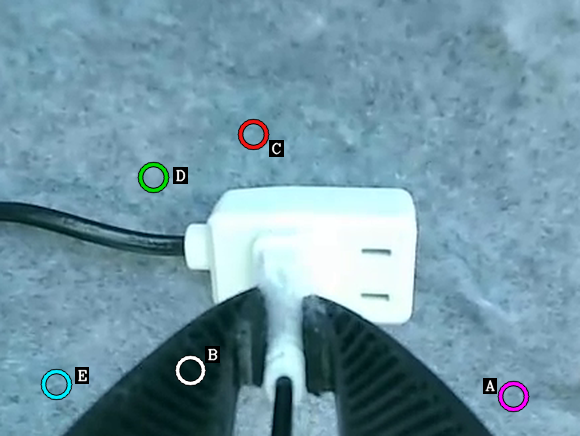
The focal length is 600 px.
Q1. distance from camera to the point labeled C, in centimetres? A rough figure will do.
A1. About 13 cm.

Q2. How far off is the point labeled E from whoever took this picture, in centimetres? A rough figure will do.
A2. About 16 cm.

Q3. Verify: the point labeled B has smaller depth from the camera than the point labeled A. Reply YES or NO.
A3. YES.

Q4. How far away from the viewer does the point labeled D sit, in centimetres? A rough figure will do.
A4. About 13 cm.

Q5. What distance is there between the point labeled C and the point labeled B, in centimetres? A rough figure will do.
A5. About 5 cm.

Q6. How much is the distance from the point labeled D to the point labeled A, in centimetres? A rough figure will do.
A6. About 11 cm.

